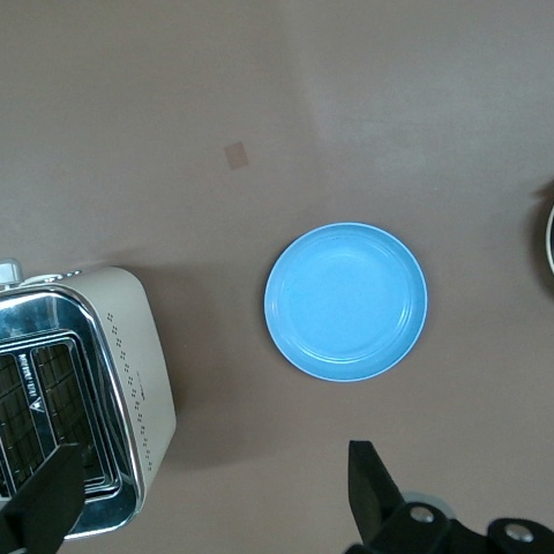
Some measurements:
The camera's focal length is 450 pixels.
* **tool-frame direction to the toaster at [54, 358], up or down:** Down.
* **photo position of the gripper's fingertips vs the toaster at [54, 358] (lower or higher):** Lower.
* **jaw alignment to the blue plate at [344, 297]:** Right 132 mm; up 8 mm.
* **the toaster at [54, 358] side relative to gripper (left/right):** Left.
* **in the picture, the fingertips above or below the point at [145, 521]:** Above.
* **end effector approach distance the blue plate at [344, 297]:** 402 mm.
